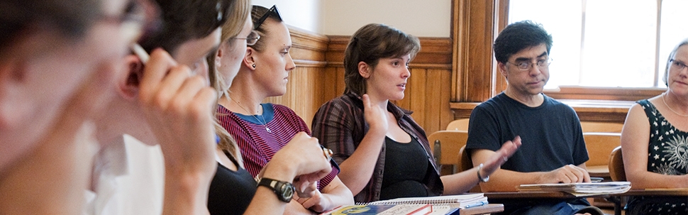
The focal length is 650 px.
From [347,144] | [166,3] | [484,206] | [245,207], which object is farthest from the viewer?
[347,144]

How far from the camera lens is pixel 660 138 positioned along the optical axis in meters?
2.72

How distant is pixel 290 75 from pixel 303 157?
2168 mm

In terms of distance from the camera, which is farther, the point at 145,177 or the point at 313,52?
the point at 313,52

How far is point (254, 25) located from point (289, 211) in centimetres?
62

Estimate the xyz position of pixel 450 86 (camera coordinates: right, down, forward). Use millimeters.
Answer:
(753, -150, 4559)

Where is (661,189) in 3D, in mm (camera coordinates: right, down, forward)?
(1219, 313, 2480)

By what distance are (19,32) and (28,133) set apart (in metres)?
0.09

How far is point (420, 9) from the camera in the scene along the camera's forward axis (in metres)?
4.50

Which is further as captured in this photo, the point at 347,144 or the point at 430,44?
the point at 430,44

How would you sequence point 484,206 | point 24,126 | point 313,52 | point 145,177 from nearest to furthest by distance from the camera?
point 24,126 < point 145,177 < point 484,206 < point 313,52

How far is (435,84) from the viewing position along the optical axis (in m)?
4.57

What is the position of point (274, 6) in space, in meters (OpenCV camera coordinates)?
(-0.21, -0.31, 1.98)

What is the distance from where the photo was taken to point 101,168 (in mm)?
733

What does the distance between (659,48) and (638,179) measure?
7.70ft

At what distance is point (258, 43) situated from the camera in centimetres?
196

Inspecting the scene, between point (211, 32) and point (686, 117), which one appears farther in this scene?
point (686, 117)

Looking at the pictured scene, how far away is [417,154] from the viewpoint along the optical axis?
2.42 metres

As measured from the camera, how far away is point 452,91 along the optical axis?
4.54 metres

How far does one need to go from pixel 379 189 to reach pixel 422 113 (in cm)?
230

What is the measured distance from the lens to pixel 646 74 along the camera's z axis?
15.3 feet

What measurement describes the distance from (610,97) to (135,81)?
458cm

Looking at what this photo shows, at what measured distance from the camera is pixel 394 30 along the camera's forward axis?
8.40ft
